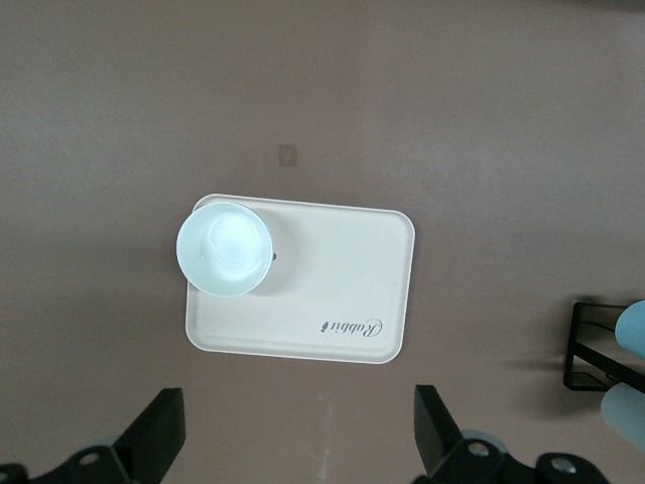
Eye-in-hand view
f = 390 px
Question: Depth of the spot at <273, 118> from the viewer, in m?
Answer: 0.529

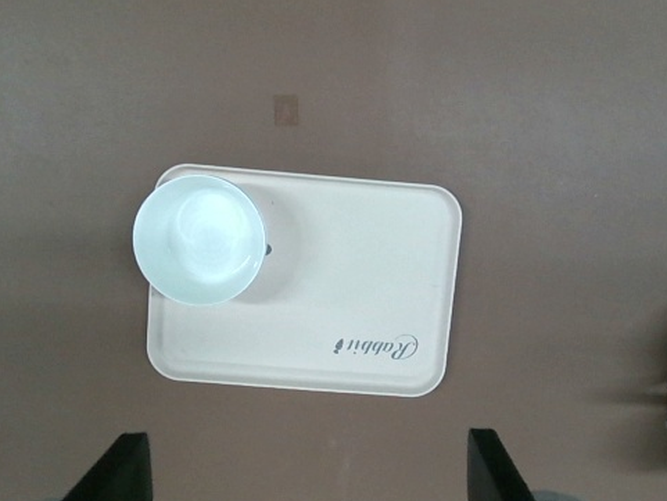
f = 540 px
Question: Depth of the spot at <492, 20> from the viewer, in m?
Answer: 0.523

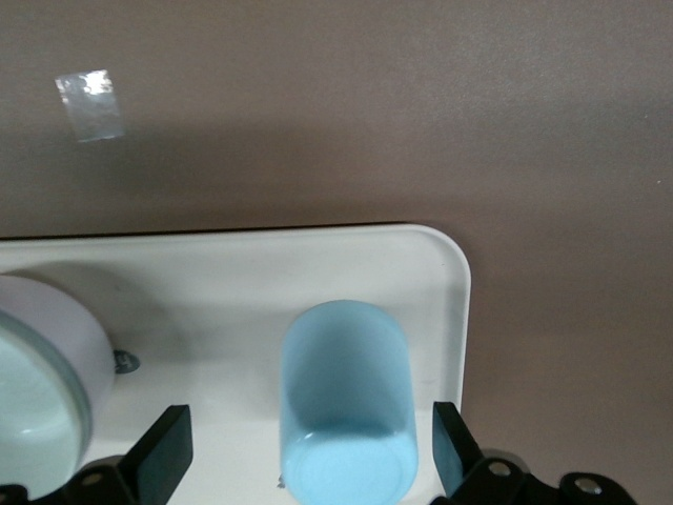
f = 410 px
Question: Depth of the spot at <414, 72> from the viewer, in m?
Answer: 0.197

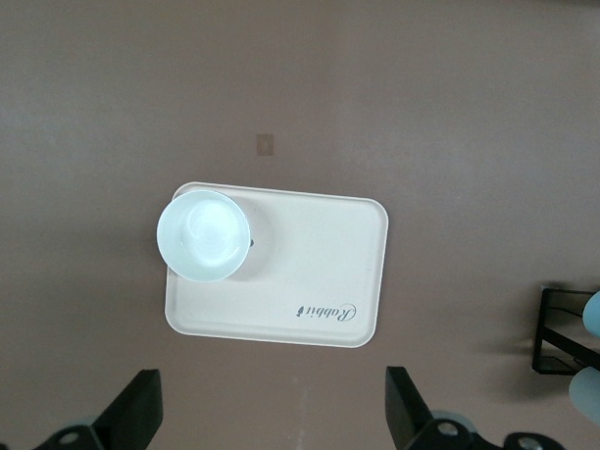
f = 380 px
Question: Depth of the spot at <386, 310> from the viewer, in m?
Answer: 0.567

